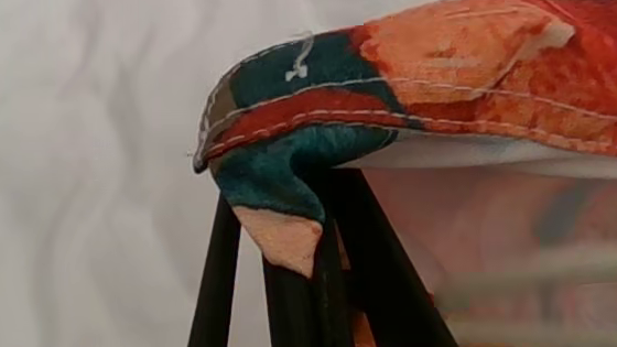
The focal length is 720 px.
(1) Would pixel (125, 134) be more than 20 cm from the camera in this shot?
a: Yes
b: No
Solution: a: Yes
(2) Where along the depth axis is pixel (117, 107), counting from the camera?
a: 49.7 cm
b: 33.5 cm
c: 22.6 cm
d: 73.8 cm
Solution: b: 33.5 cm
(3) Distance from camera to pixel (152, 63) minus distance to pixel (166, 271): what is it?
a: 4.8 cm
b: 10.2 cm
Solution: a: 4.8 cm
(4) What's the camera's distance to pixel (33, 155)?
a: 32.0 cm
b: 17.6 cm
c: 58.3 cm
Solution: a: 32.0 cm
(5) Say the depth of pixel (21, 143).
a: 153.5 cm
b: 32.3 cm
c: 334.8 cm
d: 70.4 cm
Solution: b: 32.3 cm
